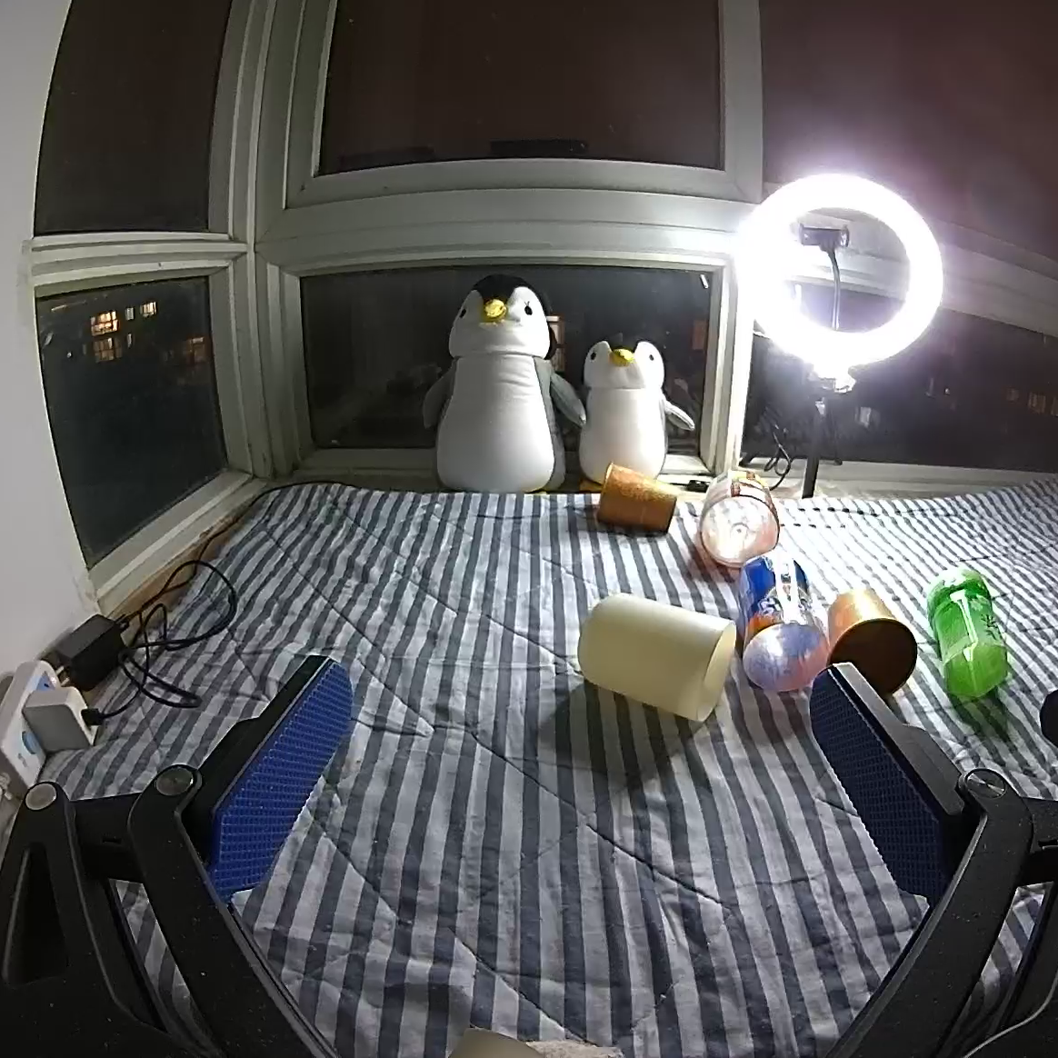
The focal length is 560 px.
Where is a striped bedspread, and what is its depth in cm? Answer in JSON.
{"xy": [521, 851], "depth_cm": 26.7}
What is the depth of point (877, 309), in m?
0.721
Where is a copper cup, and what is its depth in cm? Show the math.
Position in the image: (636, 502)
Endpoints: (601, 491), (673, 511)
Span in the image = sqrt((673 - 601)^2 + (511 - 491)^2) = 75 px
Actual span: about 8.5 cm
Distance = focal length * actual span / span in the image = 560 * 8.5 / 75 = 63.5 cm
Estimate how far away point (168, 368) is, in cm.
60.0
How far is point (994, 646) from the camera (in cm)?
34.3
